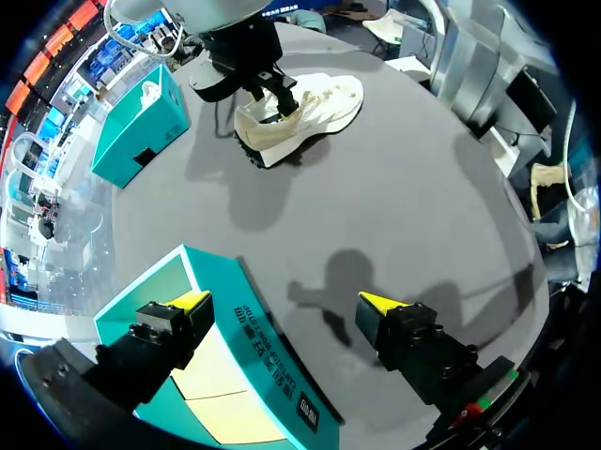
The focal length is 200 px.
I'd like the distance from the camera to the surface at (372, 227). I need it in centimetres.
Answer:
Measured from the camera, the surface at (372, 227) is 30.0 centimetres away.
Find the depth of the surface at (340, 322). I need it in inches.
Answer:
From the lens, the surface at (340, 322) is about 10.6 inches away.
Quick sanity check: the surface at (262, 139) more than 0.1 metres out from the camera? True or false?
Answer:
true
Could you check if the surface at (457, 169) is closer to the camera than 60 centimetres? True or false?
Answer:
true
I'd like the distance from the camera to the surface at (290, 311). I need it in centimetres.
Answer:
The distance between the lens and the surface at (290, 311) is 28.6 centimetres.
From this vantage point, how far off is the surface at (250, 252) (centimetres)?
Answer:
Looking through the camera, the surface at (250, 252) is about 32.3 centimetres away.
